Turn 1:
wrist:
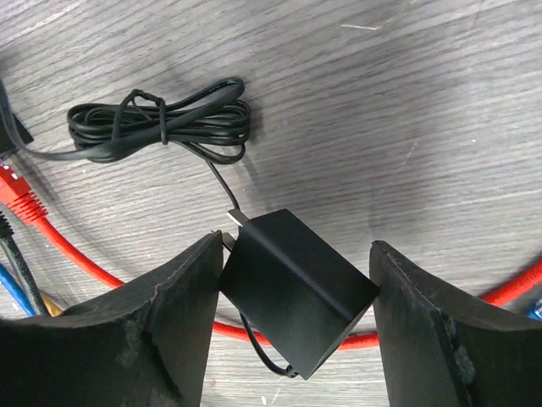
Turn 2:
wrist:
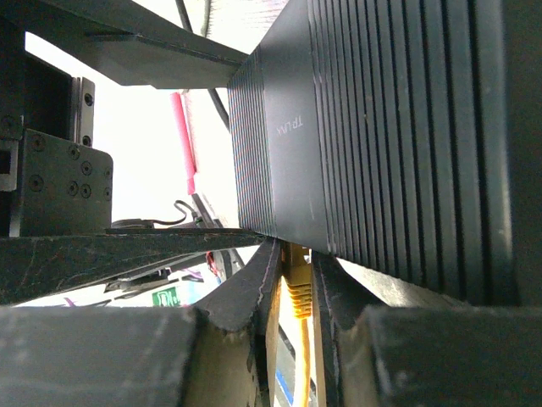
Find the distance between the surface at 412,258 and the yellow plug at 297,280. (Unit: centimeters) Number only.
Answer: 7.2
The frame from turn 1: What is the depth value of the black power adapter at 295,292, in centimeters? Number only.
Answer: 11.6
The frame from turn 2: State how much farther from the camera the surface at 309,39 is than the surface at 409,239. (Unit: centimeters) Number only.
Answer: 2.4
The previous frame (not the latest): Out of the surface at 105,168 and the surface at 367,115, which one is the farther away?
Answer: surface at 105,168
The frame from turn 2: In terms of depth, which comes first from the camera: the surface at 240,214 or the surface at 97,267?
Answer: surface at 97,267
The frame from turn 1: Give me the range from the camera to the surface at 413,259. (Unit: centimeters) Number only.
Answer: 15.2
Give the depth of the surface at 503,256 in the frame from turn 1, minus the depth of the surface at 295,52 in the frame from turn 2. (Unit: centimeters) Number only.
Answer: 4.3
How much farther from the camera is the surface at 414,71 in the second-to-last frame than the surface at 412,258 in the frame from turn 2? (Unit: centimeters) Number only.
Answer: 5.6
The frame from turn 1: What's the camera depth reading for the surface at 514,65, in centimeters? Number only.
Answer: 10.7
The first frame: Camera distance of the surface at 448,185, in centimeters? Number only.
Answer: 13.2
